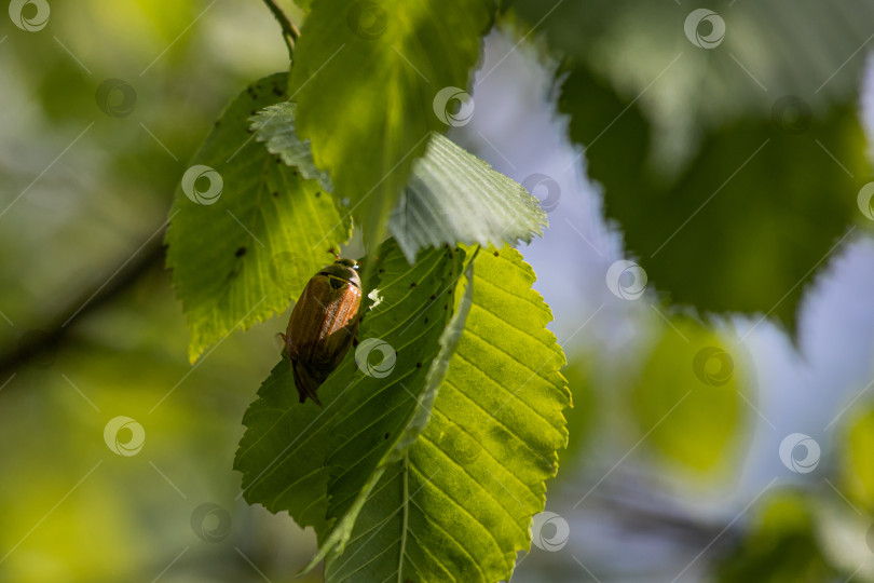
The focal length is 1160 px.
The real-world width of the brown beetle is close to 12 mm.
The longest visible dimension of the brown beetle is 27 mm.
